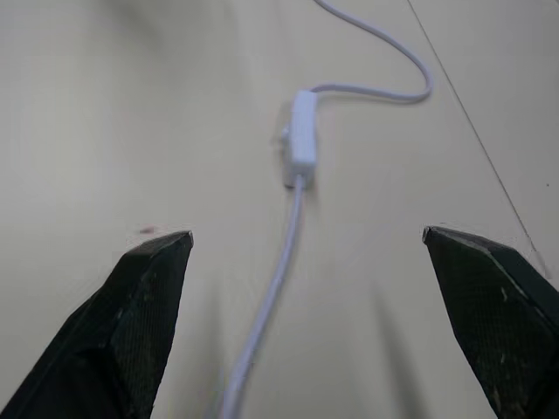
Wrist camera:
Tell me: point x=517, y=267 or point x=417, y=393, which is nearer the camera? Return JSON. Answer: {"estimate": "point x=517, y=267"}
how far away is point x=205, y=203 from the camera in this shot
Answer in centimeters. A rough figure will do. Return JSON. Answer: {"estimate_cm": 18}
How much distance separates the camera from point x=159, y=59? Answer in centimeters. A rough figure will do. Return JSON. Answer: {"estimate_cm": 23}
From where this photo was taken, how far away is point x=349, y=118? Answer in centimeters. A rough figure will do. Return JSON. Answer: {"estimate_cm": 24}
Which one's nearer, point x=515, y=264 or point x=349, y=356? Return JSON. Answer: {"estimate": "point x=515, y=264"}
How distant is point x=515, y=264 from point x=349, y=118? Answer in centimeters. A rough figure will do. Return JSON. Answer: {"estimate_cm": 18}
